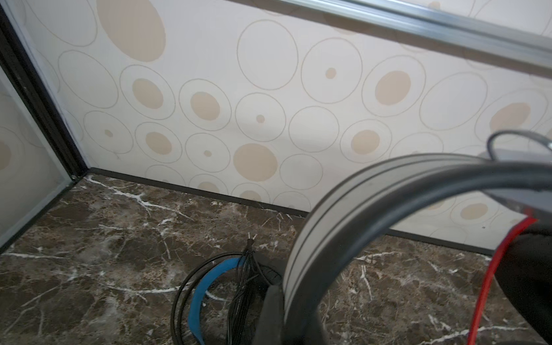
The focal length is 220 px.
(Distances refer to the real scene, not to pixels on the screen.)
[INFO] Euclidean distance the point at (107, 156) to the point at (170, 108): 0.239 m.
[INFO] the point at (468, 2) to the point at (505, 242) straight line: 0.334 m.
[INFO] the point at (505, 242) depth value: 0.120 m.
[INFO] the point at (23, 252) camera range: 0.417 m.
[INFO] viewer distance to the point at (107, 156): 0.568 m.
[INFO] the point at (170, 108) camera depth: 0.466 m.
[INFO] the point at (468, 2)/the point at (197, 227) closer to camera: The point at (468, 2).
